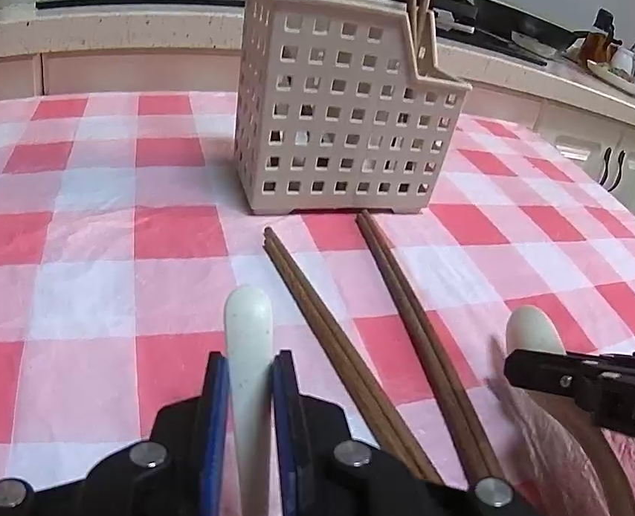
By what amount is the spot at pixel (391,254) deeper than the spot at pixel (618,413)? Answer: Around 15.3 cm deeper.
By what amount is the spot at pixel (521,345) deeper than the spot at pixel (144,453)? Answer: Around 14.6 cm deeper.
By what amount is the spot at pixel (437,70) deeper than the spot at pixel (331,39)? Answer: Around 7.6 cm deeper.
